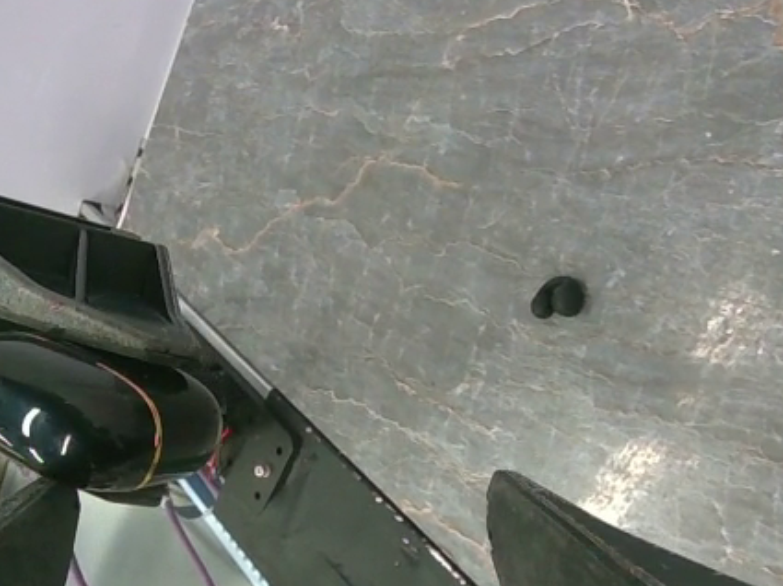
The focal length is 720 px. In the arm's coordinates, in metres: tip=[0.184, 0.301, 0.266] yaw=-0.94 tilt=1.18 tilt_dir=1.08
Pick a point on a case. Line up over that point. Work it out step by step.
Case: at (83, 419)
Going straight down, the gripper lands at: (692, 473)
Gap right in the image ≈ -0.011 m
Gap up in the image ≈ 0.013 m
Image right, in the arm's axes = (cos(yaw), sin(yaw)) = (cos(-0.94), sin(-0.94)) = (0.590, -0.808)
Image up, in the arm's axes = (-sin(yaw), cos(yaw)) = (0.808, 0.590)
Move = gap right × image right + gap up × image up = -0.011 × (0.590, -0.808) + 0.013 × (0.808, 0.590) = (0.004, 0.017) m
New position = tip + move = (0.184, 0.301) + (0.004, 0.017) = (0.188, 0.318) m
Length of the move = √(0.004² + 0.017²) = 0.017 m
Lined up before the move (within 0.02 m)? 0.017 < 0.02, so yes
